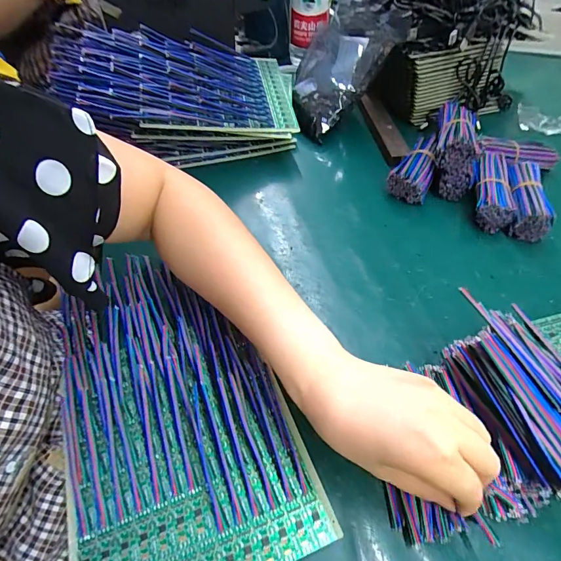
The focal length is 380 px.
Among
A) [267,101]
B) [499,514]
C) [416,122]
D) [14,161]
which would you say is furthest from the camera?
[416,122]

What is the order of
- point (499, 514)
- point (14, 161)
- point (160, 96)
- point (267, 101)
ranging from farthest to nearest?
point (267, 101) → point (160, 96) → point (499, 514) → point (14, 161)

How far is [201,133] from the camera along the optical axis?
1.544 feet

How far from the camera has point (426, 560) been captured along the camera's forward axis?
243 millimetres

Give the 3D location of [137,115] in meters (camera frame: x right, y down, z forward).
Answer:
(-0.165, -0.191, 0.440)

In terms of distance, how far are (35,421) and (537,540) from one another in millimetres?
340

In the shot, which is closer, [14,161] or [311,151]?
[14,161]

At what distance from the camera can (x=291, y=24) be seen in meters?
0.62

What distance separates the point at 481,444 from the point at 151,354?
251mm

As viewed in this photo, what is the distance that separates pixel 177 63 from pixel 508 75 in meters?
0.67

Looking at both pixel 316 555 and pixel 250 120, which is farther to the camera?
pixel 250 120

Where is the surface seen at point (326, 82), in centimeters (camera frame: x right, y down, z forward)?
(6.3, -27.5, 52.9)

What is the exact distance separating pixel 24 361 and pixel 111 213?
110 mm

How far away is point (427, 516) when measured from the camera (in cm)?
25.2

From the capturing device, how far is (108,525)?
0.829 feet

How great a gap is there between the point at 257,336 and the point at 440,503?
0.16 metres

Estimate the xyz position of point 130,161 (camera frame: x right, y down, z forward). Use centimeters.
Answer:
(-11.5, -9.1, 29.3)

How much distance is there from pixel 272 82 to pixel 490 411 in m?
0.48

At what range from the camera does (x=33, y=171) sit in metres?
0.22

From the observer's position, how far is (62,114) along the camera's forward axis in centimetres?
22.3

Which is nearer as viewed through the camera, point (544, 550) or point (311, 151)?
point (544, 550)

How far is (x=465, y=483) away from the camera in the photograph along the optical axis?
0.21 metres

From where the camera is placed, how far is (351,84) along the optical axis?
503 mm
